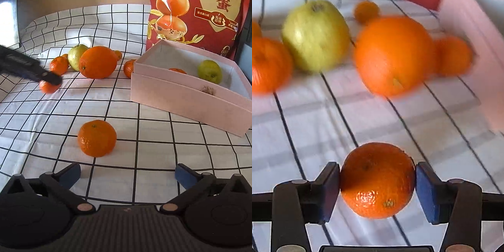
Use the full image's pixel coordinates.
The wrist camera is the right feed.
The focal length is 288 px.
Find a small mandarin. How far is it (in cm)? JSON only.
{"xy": [376, 192], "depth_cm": 12.5}
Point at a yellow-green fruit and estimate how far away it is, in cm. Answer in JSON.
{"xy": [316, 36], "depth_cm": 22.3}
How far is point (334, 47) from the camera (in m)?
0.232
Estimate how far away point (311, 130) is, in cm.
21.8
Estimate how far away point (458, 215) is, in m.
0.078
